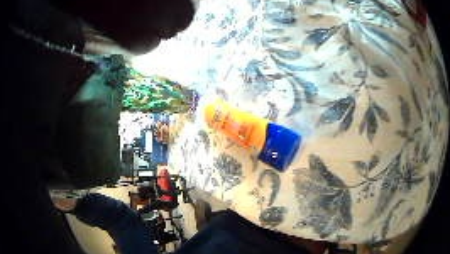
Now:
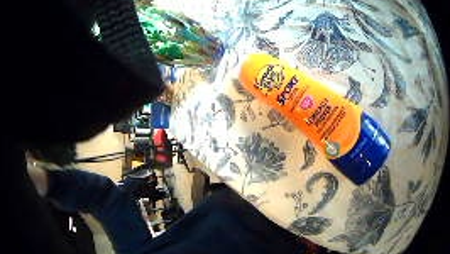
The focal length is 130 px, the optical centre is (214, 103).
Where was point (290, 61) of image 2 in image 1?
[234, 100]
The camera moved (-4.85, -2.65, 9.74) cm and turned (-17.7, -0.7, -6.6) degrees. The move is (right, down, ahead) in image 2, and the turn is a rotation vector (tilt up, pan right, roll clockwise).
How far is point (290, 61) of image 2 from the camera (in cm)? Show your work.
In image 1: (234, 100)
Lens distortion: too large to triangulate
Estimated depth ~ 14.5 cm
